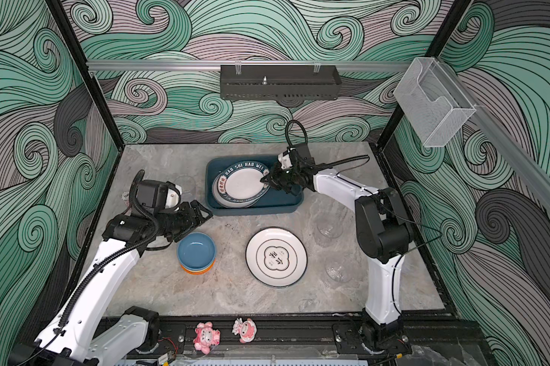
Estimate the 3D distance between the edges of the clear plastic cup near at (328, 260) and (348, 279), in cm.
8.1
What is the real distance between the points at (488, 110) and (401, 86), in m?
0.303
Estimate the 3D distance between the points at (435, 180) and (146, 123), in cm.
114.1
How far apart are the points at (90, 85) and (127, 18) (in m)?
0.299
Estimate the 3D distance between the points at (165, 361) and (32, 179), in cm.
60.7
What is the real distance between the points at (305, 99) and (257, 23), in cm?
37.1
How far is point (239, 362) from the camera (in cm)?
71.6
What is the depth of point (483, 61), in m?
0.779
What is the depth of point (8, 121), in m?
0.674
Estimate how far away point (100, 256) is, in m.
0.478
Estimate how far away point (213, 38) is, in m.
0.936
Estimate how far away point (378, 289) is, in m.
0.611
